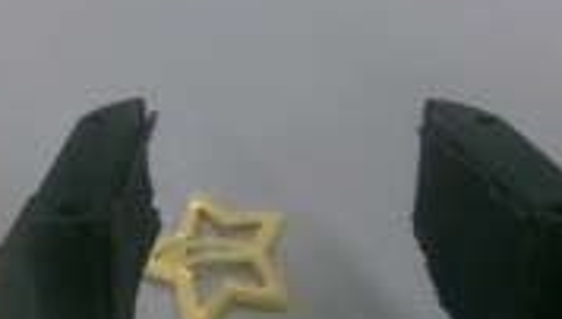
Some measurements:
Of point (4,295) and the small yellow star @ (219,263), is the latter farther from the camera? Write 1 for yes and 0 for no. 1
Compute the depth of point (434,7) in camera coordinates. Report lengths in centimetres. Approx. 17.7cm.
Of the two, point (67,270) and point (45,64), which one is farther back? Point (45,64).
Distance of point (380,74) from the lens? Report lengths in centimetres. Approx. 16.3cm.
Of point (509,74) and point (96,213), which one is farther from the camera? Point (509,74).
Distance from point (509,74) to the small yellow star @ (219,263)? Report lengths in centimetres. Approx. 8.1cm.
